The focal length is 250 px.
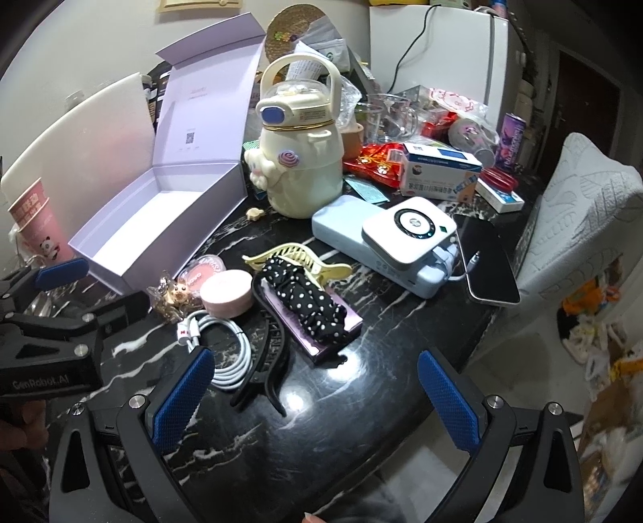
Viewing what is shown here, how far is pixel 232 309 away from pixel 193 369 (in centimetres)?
11.5

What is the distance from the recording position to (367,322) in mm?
209

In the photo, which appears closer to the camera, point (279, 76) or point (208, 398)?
point (208, 398)

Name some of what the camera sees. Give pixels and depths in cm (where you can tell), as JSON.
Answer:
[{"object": "pink round case", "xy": [227, 292], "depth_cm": 20.6}, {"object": "polka-dot scrunchie", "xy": [310, 298], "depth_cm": 18.0}, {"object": "phone", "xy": [486, 258], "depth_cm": 24.2}, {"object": "coiled white cable", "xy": [225, 350]}]

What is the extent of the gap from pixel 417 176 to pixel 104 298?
1.511 ft

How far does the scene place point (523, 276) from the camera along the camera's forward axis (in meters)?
0.240

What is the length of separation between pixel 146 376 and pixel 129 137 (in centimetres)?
40.6

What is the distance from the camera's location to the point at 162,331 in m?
0.208

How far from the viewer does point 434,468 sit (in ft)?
1.001

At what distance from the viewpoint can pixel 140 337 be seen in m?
0.203

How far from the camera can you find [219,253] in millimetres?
277

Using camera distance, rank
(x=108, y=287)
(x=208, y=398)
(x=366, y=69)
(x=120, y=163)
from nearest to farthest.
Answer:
(x=208, y=398) → (x=108, y=287) → (x=120, y=163) → (x=366, y=69)

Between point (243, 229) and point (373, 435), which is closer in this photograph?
point (373, 435)

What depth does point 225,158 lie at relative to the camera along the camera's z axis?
316mm

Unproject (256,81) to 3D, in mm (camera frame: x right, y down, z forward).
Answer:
(-90, -292, 281)

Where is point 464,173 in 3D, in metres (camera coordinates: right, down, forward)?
(0.213, -0.146, 0.289)

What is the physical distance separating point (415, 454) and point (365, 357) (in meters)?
0.322

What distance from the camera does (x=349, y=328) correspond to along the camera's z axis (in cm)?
18.8
